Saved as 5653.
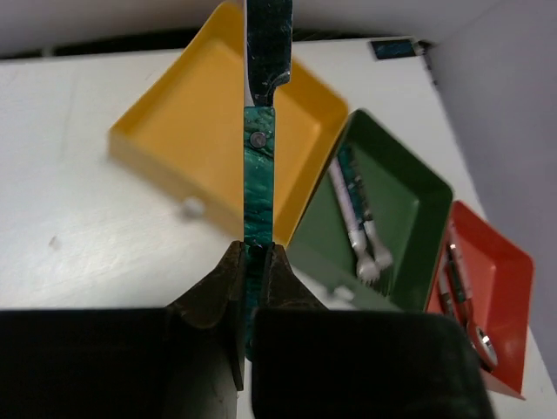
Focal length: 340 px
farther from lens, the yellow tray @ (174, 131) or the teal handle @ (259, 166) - The yellow tray
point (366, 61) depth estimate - 52.0 cm
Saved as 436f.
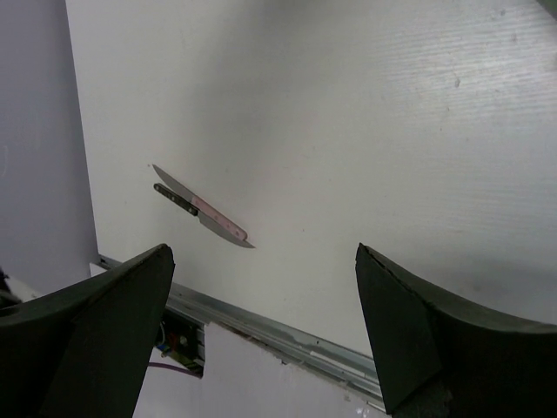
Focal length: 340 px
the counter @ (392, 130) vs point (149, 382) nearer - The counter @ (392, 130)
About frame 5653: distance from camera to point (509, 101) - 54.6 cm
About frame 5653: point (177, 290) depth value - 33.0 cm
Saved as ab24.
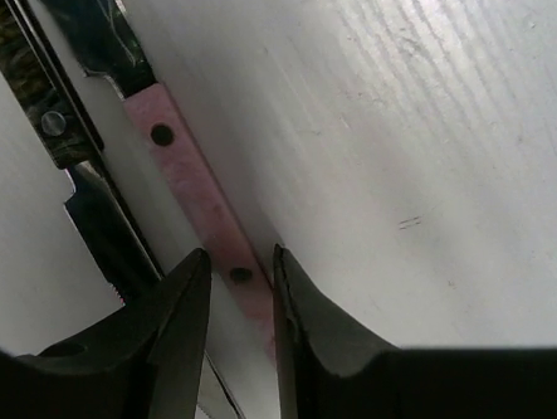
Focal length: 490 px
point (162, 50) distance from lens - 12.1 cm
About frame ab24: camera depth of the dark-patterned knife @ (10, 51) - 11.6 cm
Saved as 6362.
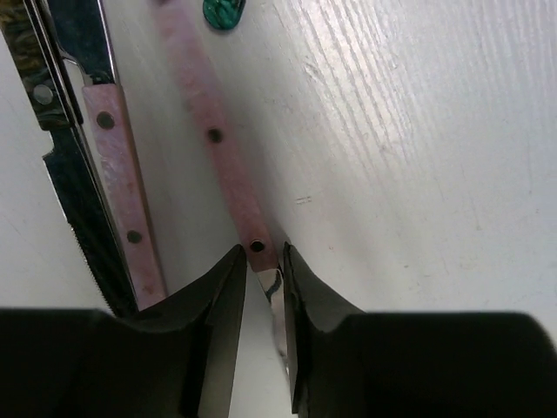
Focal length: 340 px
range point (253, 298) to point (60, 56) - 12.1 cm
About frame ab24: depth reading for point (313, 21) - 12.0 cm
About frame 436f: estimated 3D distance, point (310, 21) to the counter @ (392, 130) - 15.0 cm
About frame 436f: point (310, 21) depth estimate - 36.2 cm
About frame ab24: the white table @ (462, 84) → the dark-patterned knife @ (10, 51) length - 11.3 cm
